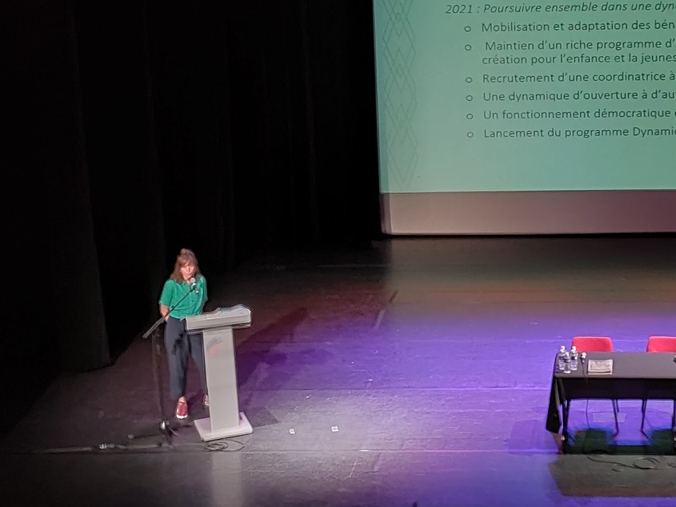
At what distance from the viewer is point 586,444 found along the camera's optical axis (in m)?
7.03

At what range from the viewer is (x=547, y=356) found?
872 cm

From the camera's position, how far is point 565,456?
6.94m

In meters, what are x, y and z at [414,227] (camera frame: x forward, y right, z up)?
(11.89, 0.84, 0.29)

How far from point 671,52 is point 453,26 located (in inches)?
85.0

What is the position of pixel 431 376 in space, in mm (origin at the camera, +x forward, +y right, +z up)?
(8514, 736, -943)

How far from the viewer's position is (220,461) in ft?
24.1

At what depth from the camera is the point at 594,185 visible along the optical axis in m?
10.7

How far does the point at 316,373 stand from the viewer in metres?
8.79

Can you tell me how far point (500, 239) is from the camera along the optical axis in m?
12.3

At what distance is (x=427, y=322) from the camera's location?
9825mm

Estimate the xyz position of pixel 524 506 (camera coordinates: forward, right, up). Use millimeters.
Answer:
(6339, 1081, -1452)

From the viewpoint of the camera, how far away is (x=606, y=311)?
9.77 m
